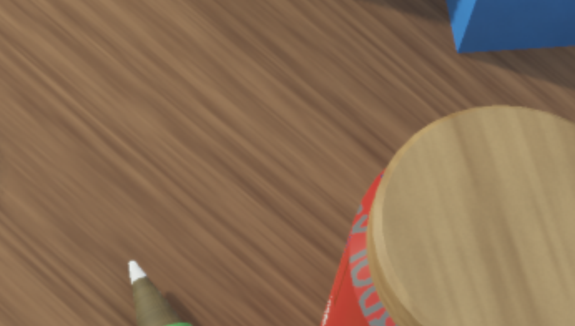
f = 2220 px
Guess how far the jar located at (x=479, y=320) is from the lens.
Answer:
Approximately 53.8 cm
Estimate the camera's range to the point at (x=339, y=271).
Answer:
Approximately 58.4 cm
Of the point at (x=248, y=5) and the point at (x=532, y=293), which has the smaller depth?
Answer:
The point at (x=532, y=293)
